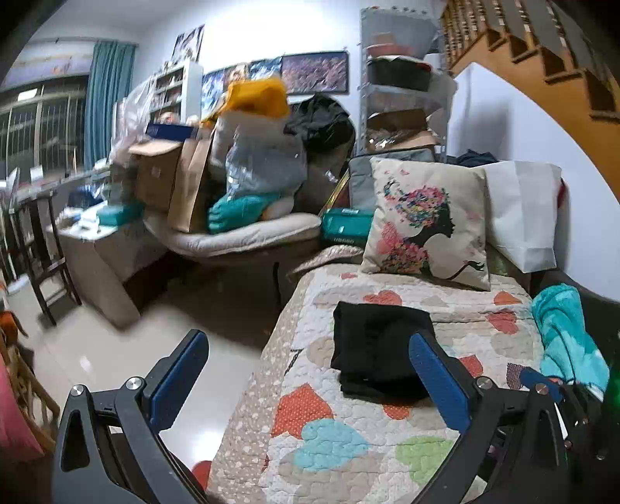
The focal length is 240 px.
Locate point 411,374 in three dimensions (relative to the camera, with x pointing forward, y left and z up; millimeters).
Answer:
(277, -140, -154)

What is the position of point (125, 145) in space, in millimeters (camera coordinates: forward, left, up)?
(694, 775, 488)

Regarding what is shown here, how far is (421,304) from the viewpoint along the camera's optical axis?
1.652ft

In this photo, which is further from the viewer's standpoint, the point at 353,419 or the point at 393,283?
the point at 393,283

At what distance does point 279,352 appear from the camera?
42.0 centimetres

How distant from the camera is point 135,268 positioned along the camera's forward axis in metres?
0.91

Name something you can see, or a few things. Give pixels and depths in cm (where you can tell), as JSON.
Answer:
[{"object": "heart-patterned quilt", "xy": [348, 438], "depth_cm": 24.9}, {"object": "printed cushion", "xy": [426, 221], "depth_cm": 55.9}, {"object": "black pants", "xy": [378, 344], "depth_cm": 34.7}, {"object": "teal blanket", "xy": [565, 337]}, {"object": "white pillow", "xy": [523, 209]}]

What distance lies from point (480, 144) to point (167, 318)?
1993 millimetres

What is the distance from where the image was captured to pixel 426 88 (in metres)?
0.75

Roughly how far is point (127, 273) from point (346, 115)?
1.34 metres

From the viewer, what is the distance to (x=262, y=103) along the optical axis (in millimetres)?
788

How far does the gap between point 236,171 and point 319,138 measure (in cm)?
48.7

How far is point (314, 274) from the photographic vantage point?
2.122 feet

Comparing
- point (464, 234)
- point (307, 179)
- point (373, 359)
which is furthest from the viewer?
point (307, 179)

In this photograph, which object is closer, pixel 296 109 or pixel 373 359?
pixel 373 359

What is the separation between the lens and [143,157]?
754 millimetres

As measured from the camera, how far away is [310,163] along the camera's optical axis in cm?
105.8

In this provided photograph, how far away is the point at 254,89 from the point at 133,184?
0.67 meters
